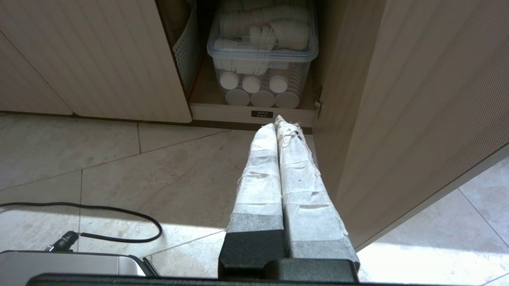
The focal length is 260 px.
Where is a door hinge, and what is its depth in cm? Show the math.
Position in the image: (317, 89)
Edge pixels: (317, 86), (318, 119)
Apparent size = √((318 - 317)² + (119 - 86)²) = 33 px
Real size ≈ 10.4 cm
Distance = focal length · real size / apparent size = 260 · 10.4 / 33 = 81.9 cm
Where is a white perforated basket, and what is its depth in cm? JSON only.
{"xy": [186, 50], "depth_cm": 82.4}
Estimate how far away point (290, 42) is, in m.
0.79
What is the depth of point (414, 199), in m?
0.31
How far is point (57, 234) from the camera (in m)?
0.71
